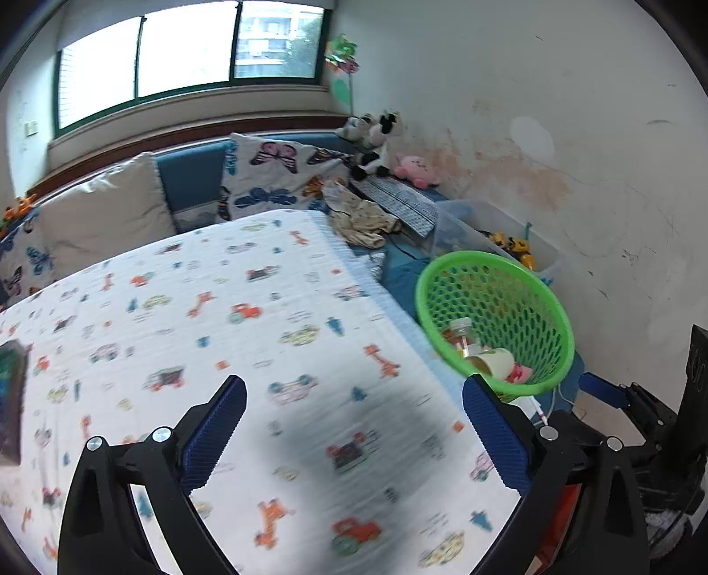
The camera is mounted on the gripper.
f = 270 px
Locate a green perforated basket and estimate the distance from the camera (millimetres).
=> x=527, y=283, 425 mm
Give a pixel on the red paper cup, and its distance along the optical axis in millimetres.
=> I can't answer that: there isn't a red paper cup in the photo.
